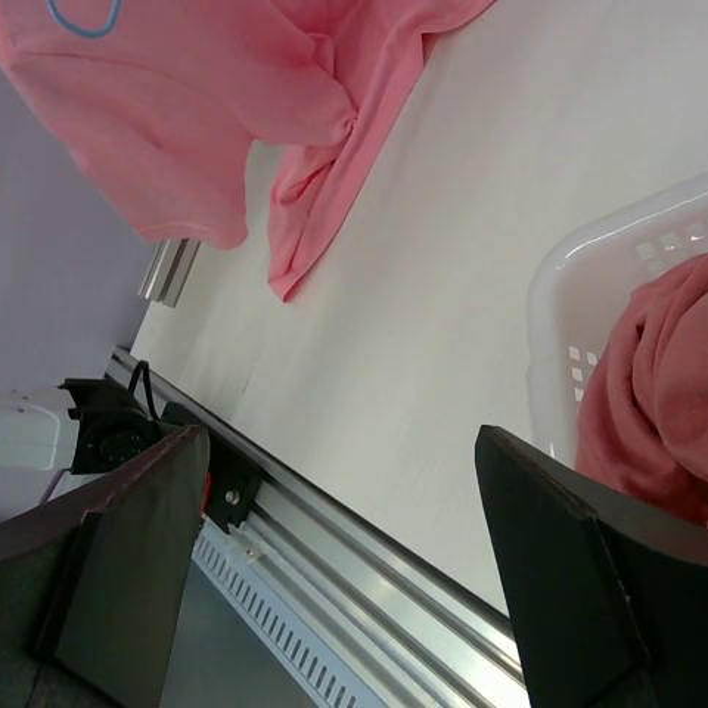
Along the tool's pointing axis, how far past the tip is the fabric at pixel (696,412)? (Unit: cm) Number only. 1.8
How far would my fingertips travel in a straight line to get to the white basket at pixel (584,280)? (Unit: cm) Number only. 17.6
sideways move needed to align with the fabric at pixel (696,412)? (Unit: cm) 10.8 to the right
